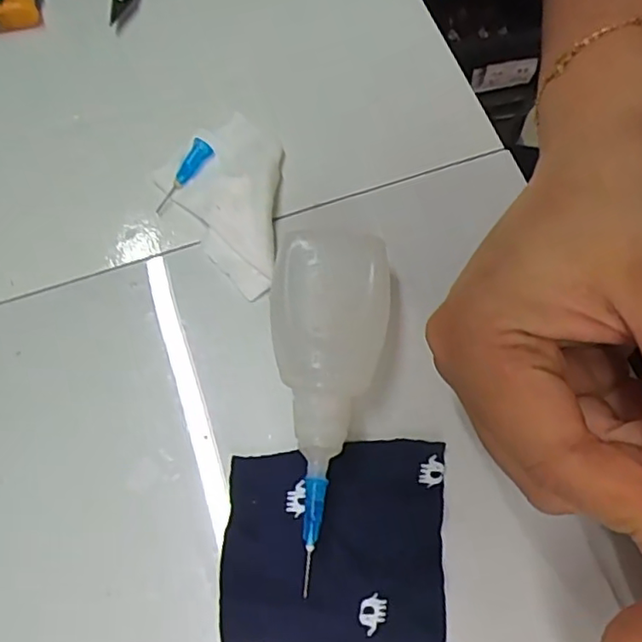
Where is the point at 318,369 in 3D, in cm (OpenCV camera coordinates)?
(-0.1, 1.4, 17.2)

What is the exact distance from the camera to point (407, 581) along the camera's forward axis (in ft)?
0.555

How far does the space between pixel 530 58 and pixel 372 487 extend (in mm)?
817

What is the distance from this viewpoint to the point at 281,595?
0.169 meters

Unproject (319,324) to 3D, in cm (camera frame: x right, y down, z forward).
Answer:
(0.0, 0.1, 17.6)

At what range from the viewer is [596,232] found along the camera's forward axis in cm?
13.6

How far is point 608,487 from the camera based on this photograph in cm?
12.4

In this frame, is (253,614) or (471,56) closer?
(253,614)

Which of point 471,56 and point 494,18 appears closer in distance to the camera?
point 471,56

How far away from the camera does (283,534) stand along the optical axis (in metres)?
0.175

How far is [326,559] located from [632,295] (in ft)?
0.349

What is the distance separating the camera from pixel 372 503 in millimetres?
179

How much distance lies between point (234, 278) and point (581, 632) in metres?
0.145

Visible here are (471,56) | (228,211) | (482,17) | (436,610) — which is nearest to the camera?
(436,610)

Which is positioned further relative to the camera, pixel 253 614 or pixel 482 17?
pixel 482 17

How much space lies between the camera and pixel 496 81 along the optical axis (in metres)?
0.854

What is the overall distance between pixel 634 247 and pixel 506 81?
0.822 meters

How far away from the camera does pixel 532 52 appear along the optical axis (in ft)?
2.699

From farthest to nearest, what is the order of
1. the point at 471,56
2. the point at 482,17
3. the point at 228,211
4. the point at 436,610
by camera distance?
the point at 482,17
the point at 471,56
the point at 228,211
the point at 436,610

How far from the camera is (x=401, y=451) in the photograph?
183 millimetres

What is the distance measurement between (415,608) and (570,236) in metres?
0.106

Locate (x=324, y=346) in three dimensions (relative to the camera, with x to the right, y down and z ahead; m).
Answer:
(0.001, 0.007, 0.174)

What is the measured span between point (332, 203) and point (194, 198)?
0.159 feet
